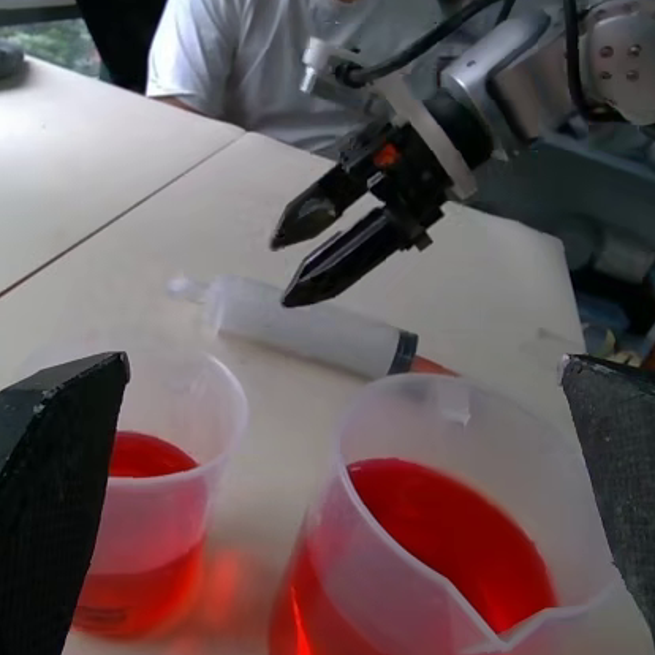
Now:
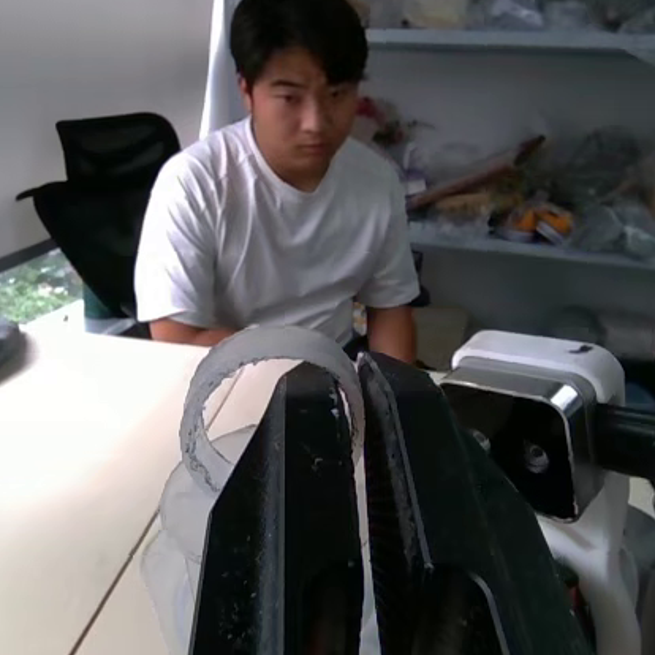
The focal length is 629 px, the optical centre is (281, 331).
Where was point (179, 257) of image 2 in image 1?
[198, 35]
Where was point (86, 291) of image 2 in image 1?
[101, 68]
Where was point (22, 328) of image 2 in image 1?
[28, 58]
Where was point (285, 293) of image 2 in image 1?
[298, 104]
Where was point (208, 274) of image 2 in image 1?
[224, 63]
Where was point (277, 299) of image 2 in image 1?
[289, 109]
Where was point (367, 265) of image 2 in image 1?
hidden
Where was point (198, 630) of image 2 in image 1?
on the gripper
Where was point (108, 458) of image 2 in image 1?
[86, 168]
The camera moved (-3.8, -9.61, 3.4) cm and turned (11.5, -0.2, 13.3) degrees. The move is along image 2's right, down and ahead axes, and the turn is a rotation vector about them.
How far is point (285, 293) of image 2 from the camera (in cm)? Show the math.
Same point in image 1: (298, 104)
Lens distortion: small
Without the rotation = (298, 104) rotated by (-11.5, 0.2, -13.3) degrees = (263, 239)
Parallax in y = 239 - 293 = -54 px
Pixels from centre = 239 - 331 = -92 px
Depth = (focal length * move down - pixels from centre * move ahead) / parallax = (629 * (-9.61) - (-92) * 3.4) / (-54) = (-6044.69 - (-312.8)) / (-54) = -5731.89 / (-54) = 106.1 cm
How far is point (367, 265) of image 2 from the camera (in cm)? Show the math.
Same point in image 1: hidden, so can't triangulate
Depth by eye: about 109.2 cm
